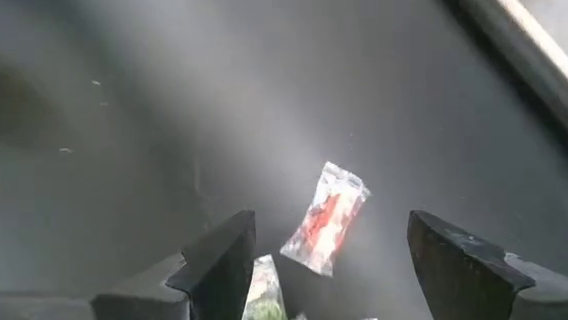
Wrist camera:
The picture puts the spot at pixel <279, 37> at a depth of 0.283 meters.
When the spot at pixel <343, 0> and the spot at pixel <294, 317> are compared by camera distance, the farther is the spot at pixel <343, 0>.
Of the spot at pixel <439, 141> and the spot at pixel <97, 8>, nearest the camera position is the spot at pixel <439, 141>.
Seen from the camera, the spot at pixel <76, 151> lies at a depth of 0.262 meters.
Measured from the camera, the spot at pixel <86, 71> is 0.282 meters away.
The spot at pixel <76, 151> and the spot at pixel <294, 317> sit about 0.204 meters from each other.
Going straight from the spot at pixel <97, 8> to the spot at pixel <343, 0> covers 0.216 meters.
